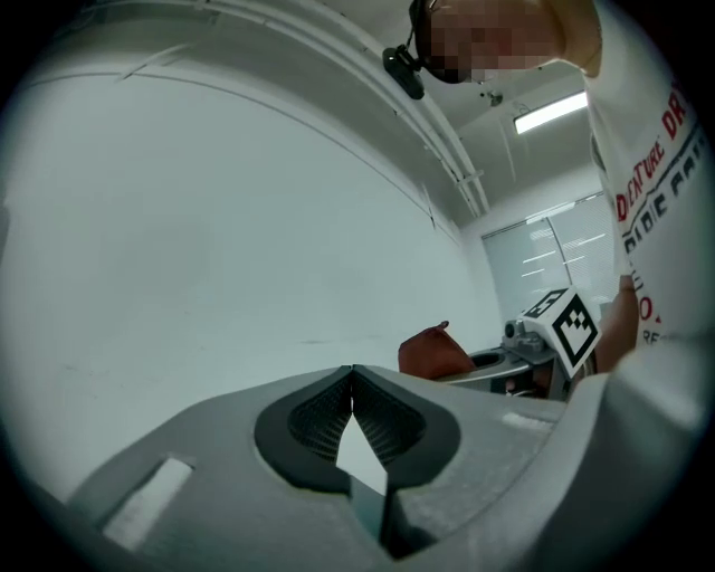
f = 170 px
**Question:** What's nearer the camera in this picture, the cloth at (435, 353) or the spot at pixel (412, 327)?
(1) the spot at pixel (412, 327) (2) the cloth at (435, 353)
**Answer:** (2)

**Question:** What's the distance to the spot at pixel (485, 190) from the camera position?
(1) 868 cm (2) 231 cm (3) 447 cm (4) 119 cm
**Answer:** (2)

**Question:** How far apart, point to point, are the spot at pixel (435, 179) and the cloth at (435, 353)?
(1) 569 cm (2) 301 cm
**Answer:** (2)

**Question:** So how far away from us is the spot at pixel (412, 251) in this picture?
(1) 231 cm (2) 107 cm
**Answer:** (2)

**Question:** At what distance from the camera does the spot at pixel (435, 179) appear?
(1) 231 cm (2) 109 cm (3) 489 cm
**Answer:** (1)

